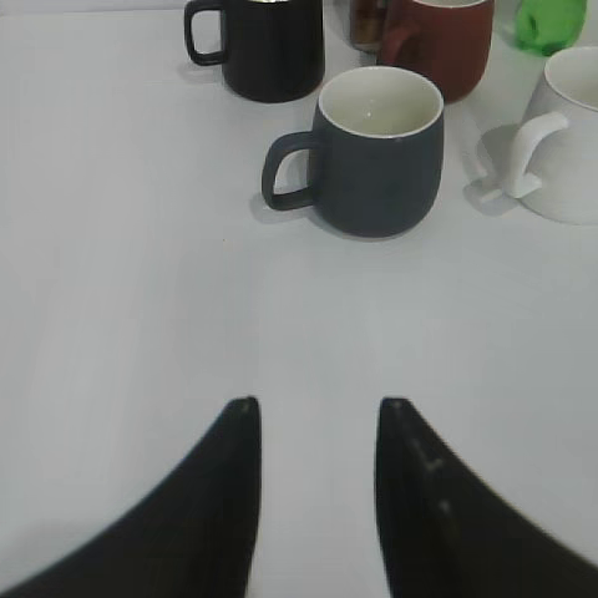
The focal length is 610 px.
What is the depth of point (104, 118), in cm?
50.4
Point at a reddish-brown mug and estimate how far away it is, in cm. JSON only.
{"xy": [434, 37], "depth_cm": 47.2}
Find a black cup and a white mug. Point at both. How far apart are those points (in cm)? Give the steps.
Black cup: pixel (375, 140), depth ≈ 35.0 cm
White mug: pixel (589, 137), depth ≈ 37.2 cm
Offset in the image plane ≈ 13.1 cm
Depth offset = 37.2 − 35.0 = 2.2 cm
Total distance = √(offset in the image plane² + depth offset²) = √(13.1² + 2.2²) = 13.3 cm
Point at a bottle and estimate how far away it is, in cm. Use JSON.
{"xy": [547, 24], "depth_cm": 55.5}
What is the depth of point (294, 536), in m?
0.28
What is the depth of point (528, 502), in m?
0.29
